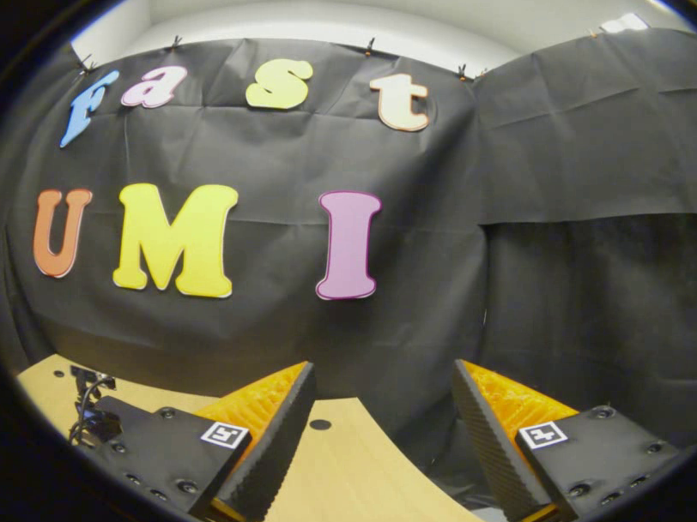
camera depth of the surface at <401, 95>: 81.0 cm
deeper of the surface at <198, 231> and the surface at <435, 417>: the surface at <435, 417>
dist the surface at <556, 207> to the surface at <198, 231>: 95.7 cm
the surface at <494, 265>-the surface at <556, 207> closer to camera: the surface at <556, 207>
the surface at <555, 201> depth value: 58.5 cm
viewer distance to the surface at <348, 88>: 78.6 cm
